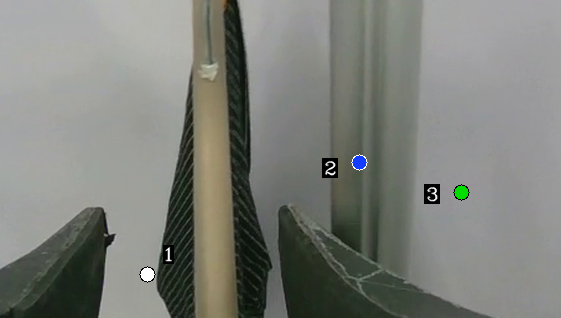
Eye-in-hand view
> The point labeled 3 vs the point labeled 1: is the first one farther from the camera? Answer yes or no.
no
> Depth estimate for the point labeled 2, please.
11.7 cm
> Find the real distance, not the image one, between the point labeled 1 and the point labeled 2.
35.7 cm
